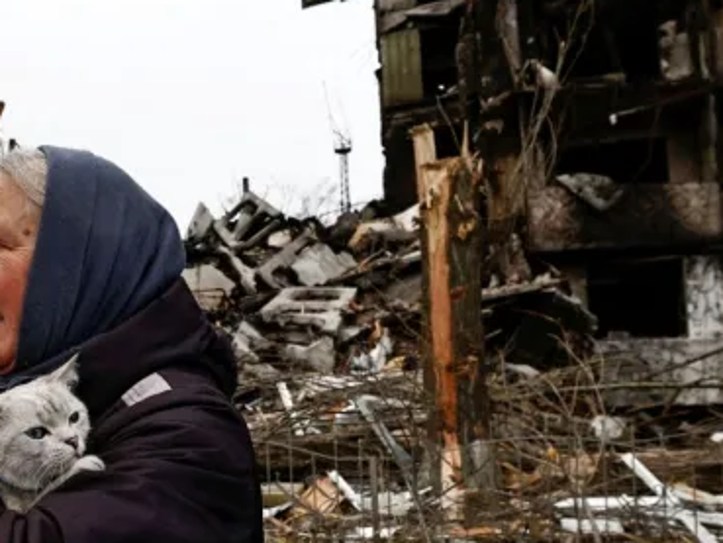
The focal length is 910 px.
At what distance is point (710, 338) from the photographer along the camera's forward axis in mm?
21380

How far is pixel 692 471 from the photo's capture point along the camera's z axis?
23.6 feet

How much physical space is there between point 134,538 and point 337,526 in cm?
622

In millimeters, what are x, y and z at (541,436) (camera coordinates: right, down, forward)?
(1254, 1234, 7144)

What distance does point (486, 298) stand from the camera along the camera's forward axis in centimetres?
1661

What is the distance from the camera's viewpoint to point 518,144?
77.0 ft

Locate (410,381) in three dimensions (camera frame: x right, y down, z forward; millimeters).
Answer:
(400, 1038, 8758)

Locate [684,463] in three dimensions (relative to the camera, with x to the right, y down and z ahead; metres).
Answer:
(2.19, 1.39, 7.11)

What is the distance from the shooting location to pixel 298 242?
23758 millimetres

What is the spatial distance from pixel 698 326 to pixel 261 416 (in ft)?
50.6

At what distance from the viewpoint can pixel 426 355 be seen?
7.36 metres

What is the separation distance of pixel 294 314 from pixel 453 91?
32.3 ft

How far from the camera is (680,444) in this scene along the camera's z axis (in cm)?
838

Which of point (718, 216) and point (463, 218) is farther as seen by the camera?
point (718, 216)

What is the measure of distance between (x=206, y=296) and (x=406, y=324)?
5330 mm

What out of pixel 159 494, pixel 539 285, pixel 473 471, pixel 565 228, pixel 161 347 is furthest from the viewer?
pixel 565 228

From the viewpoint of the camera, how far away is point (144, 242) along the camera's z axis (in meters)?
1.40

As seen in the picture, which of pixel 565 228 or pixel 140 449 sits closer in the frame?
pixel 140 449

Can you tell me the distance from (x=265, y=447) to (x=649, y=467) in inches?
116

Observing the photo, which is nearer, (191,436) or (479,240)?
(191,436)

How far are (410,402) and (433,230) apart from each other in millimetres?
1491

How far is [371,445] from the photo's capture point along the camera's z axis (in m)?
7.87

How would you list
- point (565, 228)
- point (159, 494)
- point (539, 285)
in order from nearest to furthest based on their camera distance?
point (159, 494) < point (539, 285) < point (565, 228)
